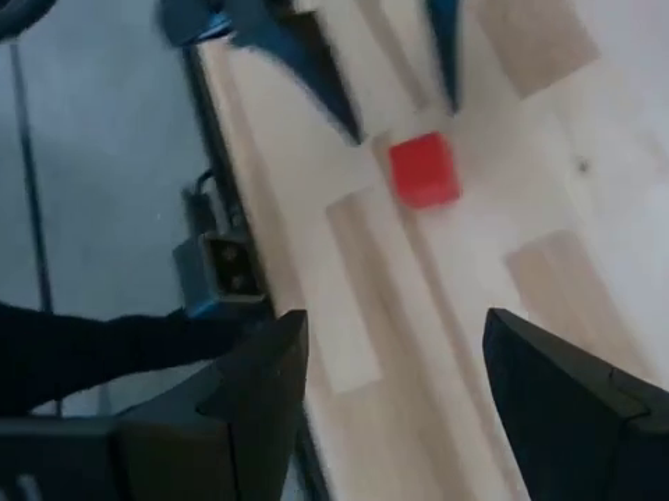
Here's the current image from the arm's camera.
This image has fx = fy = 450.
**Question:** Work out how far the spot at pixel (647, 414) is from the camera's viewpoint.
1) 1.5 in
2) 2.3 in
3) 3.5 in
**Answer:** 2

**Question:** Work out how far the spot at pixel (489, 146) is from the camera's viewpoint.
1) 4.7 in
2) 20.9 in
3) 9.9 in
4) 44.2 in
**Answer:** 3

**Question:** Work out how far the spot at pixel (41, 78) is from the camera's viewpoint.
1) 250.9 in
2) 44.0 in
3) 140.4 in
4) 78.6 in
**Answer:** 4

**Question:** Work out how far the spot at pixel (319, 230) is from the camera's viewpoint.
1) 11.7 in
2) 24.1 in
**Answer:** 1

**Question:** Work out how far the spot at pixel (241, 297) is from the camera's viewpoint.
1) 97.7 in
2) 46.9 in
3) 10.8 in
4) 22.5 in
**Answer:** 3

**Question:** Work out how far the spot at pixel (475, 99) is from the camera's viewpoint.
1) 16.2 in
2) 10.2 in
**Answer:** 2

